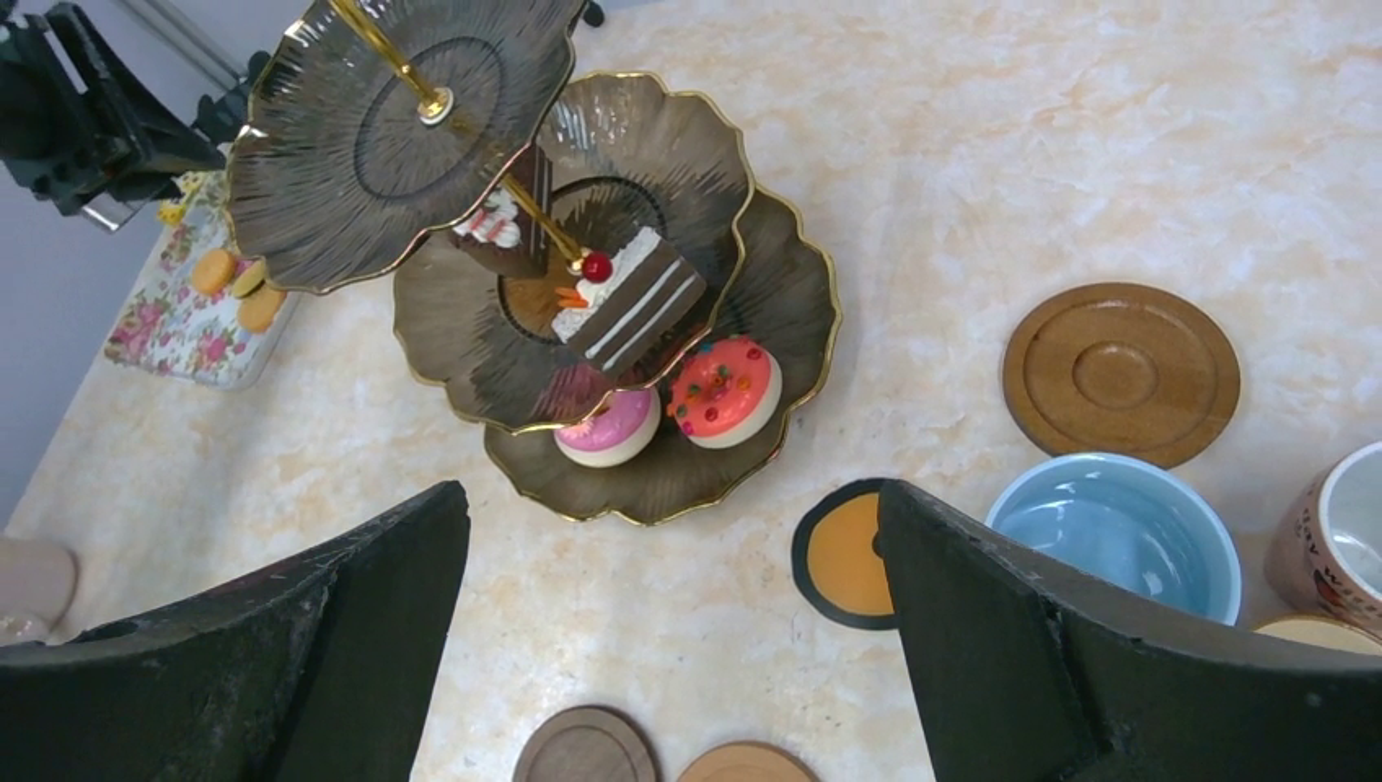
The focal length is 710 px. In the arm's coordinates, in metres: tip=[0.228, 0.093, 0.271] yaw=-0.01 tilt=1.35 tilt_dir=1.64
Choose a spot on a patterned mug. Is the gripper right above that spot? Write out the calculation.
Patterned mug: at (1327, 544)
Going straight down, the gripper lands at: (845, 648)
Gap right in the image ≈ 0.187 m
Gap up in the image ≈ 0.017 m
Image right, in the arm's axes = (cos(yaw), sin(yaw)) = (cos(-0.01), sin(-0.01)) = (1.000, -0.010)
Image up, in the arm's axes = (-sin(yaw), cos(yaw)) = (0.010, 1.000)
Move = gap right × image right + gap up × image up = 0.187 × (1.000, -0.010) + 0.017 × (0.010, 1.000) = (0.187, 0.015) m
Goal = tip + move = (0.228, 0.093) + (0.187, 0.015) = (0.415, 0.108) m
Distance to move = √(0.187² + 0.015²) = 0.188 m
Lined up (within 0.02 m)? 0.188 ≥ 0.02, so no
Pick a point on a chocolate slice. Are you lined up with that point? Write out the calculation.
Chocolate slice: at (641, 302)
Going straight down, the gripper lands at: (845, 648)
Gap right in the image ≈ -0.054 m
Gap up in the image ≈ 0.127 m
Image right, in the arm's axes = (cos(yaw), sin(yaw)) = (cos(-0.01), sin(-0.01)) = (1.000, -0.010)
Image up, in the arm's axes = (-sin(yaw), cos(yaw)) = (0.010, 1.000)
Move = gap right × image right + gap up × image up = -0.054 × (1.000, -0.010) + 0.127 × (0.010, 1.000) = (-0.053, 0.128) m
Goal = tip + move = (0.228, 0.093) + (-0.053, 0.128) = (0.175, 0.221) m
Distance to move = √((-0.053)² + 0.128²) = 0.139 m
Lined up (within 0.02 m)? 0.139 ≥ 0.02, so no
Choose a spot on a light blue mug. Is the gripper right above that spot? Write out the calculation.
Light blue mug: at (1095, 509)
Going straight down, the gripper lands at: (845, 648)
Gap right in the image ≈ 0.129 m
Gap up in the image ≈ 0.055 m
Image right, in the arm's axes = (cos(yaw), sin(yaw)) = (cos(-0.01), sin(-0.01)) = (1.000, -0.010)
Image up, in the arm's axes = (-sin(yaw), cos(yaw)) = (0.010, 1.000)
Move = gap right × image right + gap up × image up = 0.129 × (1.000, -0.010) + 0.055 × (0.010, 1.000) = (0.130, 0.054) m
Goal = tip + move = (0.228, 0.093) + (0.130, 0.054) = (0.358, 0.147) m
Distance to move = √(0.130² + 0.054²) = 0.141 m
Lined up (within 0.02 m)? 0.141 ≥ 0.02, so no
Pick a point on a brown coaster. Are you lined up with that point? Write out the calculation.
Brown coaster: at (1120, 362)
Going straight down, the gripper lands at: (845, 648)
Gap right in the image ≈ 0.162 m
Gap up in the image ≈ 0.138 m
Image right, in the arm's axes = (cos(yaw), sin(yaw)) = (cos(-0.01), sin(-0.01)) = (1.000, -0.010)
Image up, in the arm's axes = (-sin(yaw), cos(yaw)) = (0.010, 1.000)
Move = gap right × image right + gap up × image up = 0.162 × (1.000, -0.010) + 0.138 × (0.010, 1.000) = (0.163, 0.136) m
Goal = tip + move = (0.228, 0.093) + (0.163, 0.136) = (0.391, 0.229) m
Distance to move = √(0.163² + 0.136²) = 0.212 m
Lined up (within 0.02 m)? 0.212 ≥ 0.02, so no
